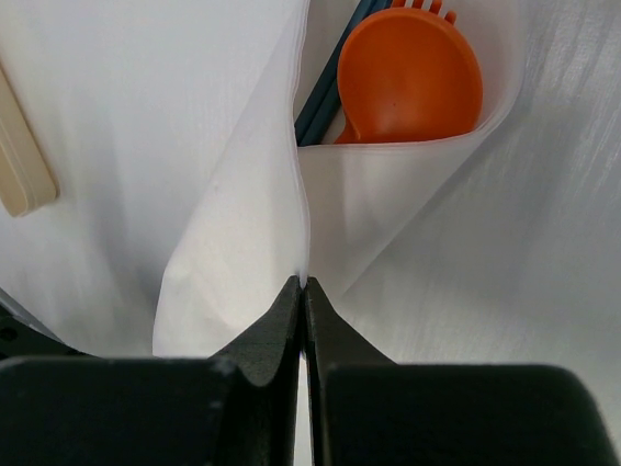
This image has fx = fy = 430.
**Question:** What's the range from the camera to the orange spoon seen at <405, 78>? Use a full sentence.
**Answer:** From the viewpoint of this photo, the orange spoon seen at <405, 78> is 10.9cm away.

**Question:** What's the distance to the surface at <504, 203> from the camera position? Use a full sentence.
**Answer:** The estimated depth of the surface at <504, 203> from the camera is 12.7cm.

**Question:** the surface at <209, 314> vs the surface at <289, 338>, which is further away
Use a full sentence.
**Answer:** Between the surface at <209, 314> and the surface at <289, 338>, the greater distance from the camera belongs to the surface at <209, 314>.

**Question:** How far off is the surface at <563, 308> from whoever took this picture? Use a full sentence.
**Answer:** The distance from the camera to the surface at <563, 308> is 12.7cm.

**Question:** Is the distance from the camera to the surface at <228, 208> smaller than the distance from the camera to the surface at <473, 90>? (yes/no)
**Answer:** No.

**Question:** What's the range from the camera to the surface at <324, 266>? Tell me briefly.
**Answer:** From the lens, the surface at <324, 266> is about 15.8cm away.

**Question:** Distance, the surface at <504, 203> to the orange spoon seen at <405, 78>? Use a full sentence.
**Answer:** The straight-line distance between the surface at <504, 203> and the orange spoon seen at <405, 78> is 4.9cm.

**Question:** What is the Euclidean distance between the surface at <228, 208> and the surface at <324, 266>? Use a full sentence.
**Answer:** The direct distance between the surface at <228, 208> and the surface at <324, 266> works out to 4.3cm.

